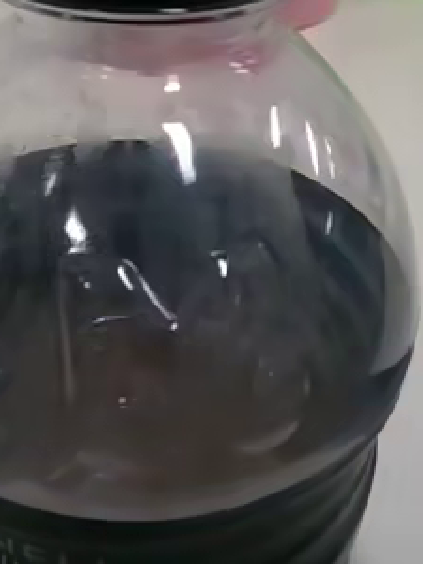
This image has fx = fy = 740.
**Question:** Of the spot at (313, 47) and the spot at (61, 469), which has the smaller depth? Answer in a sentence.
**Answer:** Between the spot at (313, 47) and the spot at (61, 469), the one more in the foreground is the spot at (61, 469).

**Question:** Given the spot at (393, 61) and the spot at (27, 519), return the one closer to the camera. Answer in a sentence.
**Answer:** Between the spot at (393, 61) and the spot at (27, 519), the one more in the foreground is the spot at (27, 519).

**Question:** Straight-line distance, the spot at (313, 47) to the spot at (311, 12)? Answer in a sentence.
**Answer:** In the real scene, the spot at (313, 47) and the spot at (311, 12) are separated by 4.4 cm, point to point.

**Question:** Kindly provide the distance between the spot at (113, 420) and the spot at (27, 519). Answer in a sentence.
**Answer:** The estimated distance from the spot at (27, 519) to the spot at (113, 420) is 1.5 cm.

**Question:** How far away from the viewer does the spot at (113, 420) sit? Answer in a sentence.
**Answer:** Measured from the camera, the spot at (113, 420) is 7.6 cm away.

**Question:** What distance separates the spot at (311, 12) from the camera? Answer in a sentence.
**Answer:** The spot at (311, 12) has a depth from the camera of 45.4 cm.

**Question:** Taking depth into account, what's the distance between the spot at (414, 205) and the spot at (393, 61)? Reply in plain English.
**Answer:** Straight-line distance, the spot at (414, 205) to the spot at (393, 61): 15.5 cm.

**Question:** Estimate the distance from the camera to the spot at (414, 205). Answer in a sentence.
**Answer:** The spot at (414, 205) has a depth from the camera of 30.5 cm.

